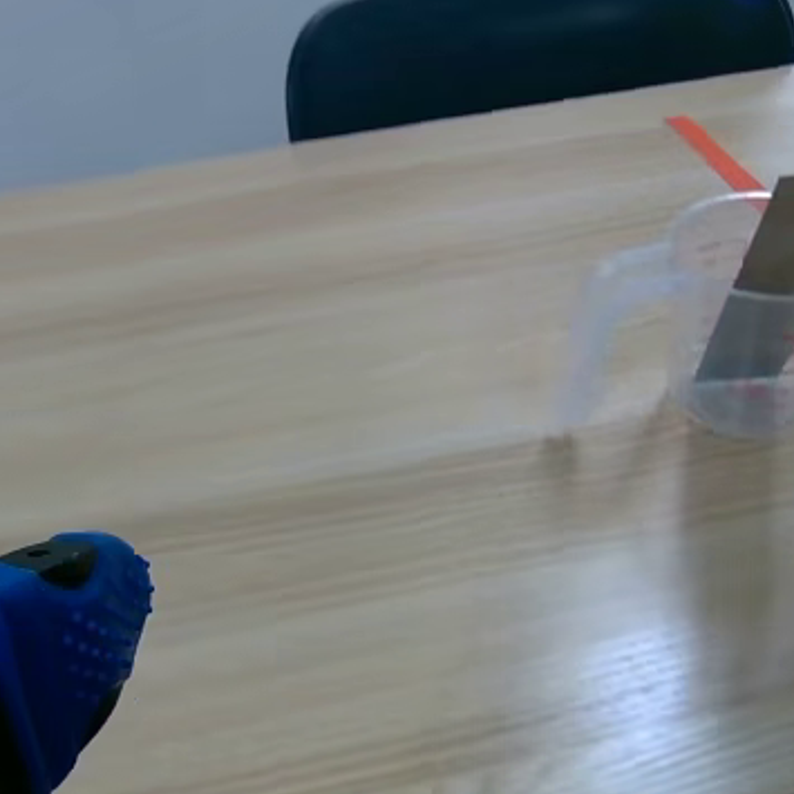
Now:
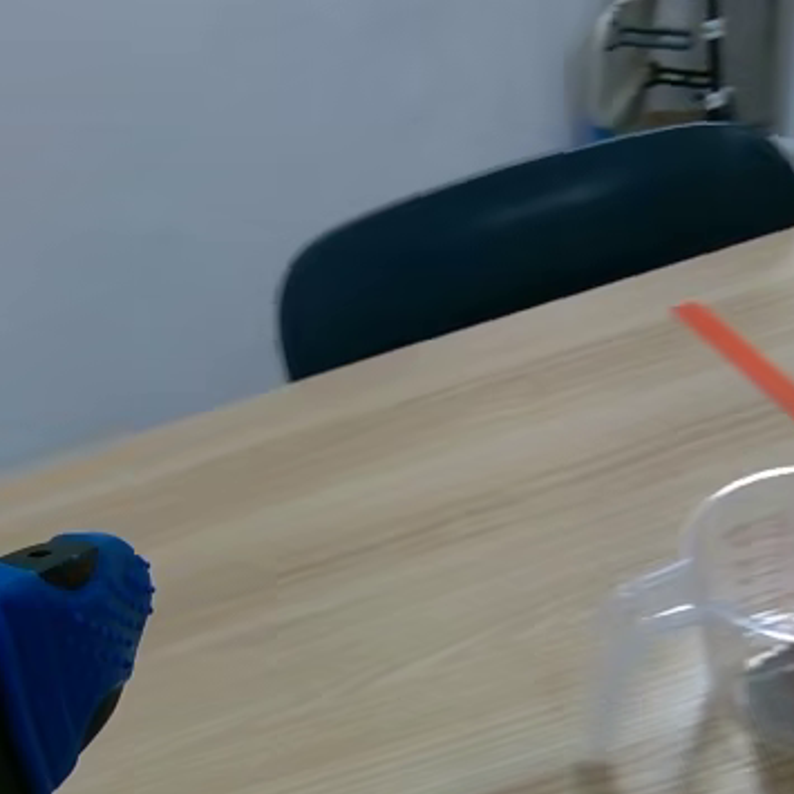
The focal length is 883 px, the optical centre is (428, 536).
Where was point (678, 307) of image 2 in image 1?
[669, 118]
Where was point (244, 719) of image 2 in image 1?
[249, 389]
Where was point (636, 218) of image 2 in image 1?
[638, 36]
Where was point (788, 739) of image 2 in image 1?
[725, 423]
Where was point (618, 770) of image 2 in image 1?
[580, 443]
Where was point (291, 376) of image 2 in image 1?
[295, 137]
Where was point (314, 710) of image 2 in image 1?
[313, 386]
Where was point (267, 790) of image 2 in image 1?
[269, 439]
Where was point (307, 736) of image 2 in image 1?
[306, 405]
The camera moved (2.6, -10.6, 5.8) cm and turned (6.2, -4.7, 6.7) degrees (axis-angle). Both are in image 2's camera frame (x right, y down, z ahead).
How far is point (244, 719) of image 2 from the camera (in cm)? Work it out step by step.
In image 1: (249, 389)
Lens distortion: small
Without the rotation = (249, 389) rotated by (-6.2, 4.7, -6.7) degrees = (315, 504)
Parallax in y = 504 - 719 = -215 px
Pixels from centre = 504 - 536 = -32 px
Depth = (focal length × move down - pixels from centre × move ahead) / parallax = (883 × (-10.6) - (-32) × 5.8) / (-215) = (-9359.8 - (-185.6)) / (-215) = -9174.2 / (-215) = 42.7 cm
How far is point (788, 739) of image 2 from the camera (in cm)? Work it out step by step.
In image 1: (725, 423)
Lens distortion: small
Without the rotation = (725, 423) rotated by (-6.2, 4.7, -6.7) degrees = (794, 478)
Parallax in y = 478 - 739 = -261 px
Pixels from centre = 478 - 536 = -58 px
Depth = (focal length × move down - pixels from centre × move ahead) / parallax = (883 × (-10.6) - (-58) × 5.8) / (-261) = (-9359.8 - (-336.4)) / (-261) = -9023.4 / (-261) = 34.6 cm
